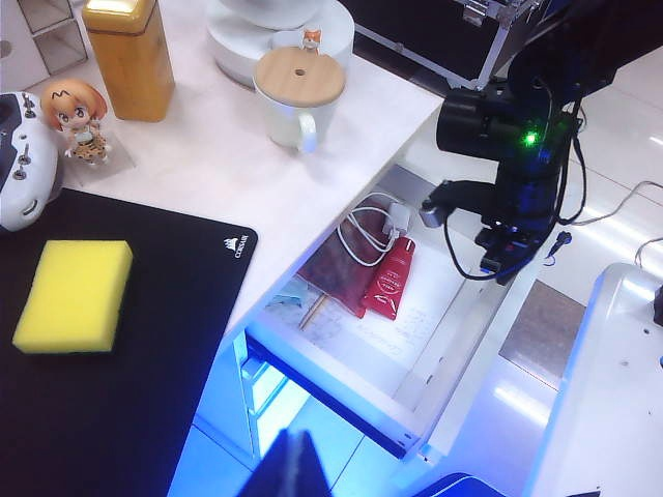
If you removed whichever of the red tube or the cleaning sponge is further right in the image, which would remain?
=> The cleaning sponge.
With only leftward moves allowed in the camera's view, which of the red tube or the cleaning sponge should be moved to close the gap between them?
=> The red tube.
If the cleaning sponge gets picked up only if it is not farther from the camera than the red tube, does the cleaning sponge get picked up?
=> Yes.
